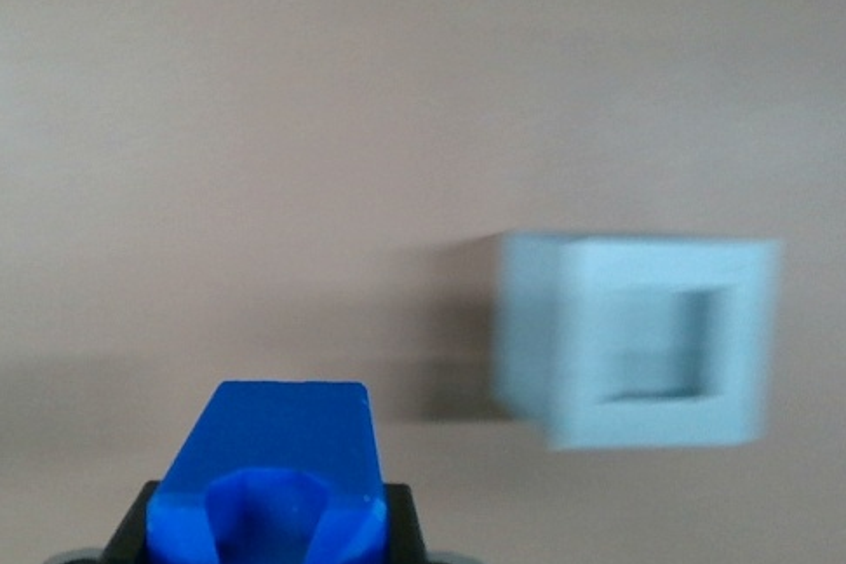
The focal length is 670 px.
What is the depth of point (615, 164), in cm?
36.1
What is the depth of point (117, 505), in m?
0.35
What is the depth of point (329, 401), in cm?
18.6
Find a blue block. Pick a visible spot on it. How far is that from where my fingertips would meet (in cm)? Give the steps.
Where the fingertips would meet: at (286, 503), depth ~ 15.5 cm
Blue block: at (631, 340), depth ~ 30.1 cm
Ahead = object depth - fingertip depth = 30.1 - 15.5 = 14.6 cm
Right of the fingertips ~ 14.6 cm
Down from the fingertips ~ -2.3 cm
Straight-line distance = sqrt(ahead**2 + right**2 + down**2) = sqrt(14.6**2 + 14.6**2 + (-2.3)**2) = 20.8 cm
